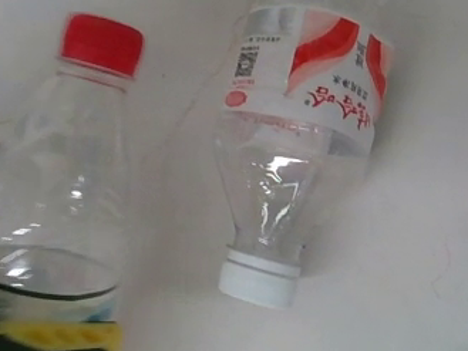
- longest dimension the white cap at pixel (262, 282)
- roughly 3.1 cm
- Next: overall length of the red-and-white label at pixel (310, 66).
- roughly 6.4 cm
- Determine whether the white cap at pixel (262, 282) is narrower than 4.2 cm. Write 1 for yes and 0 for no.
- 1
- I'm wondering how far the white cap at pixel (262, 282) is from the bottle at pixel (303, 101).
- roughly 7.3 cm
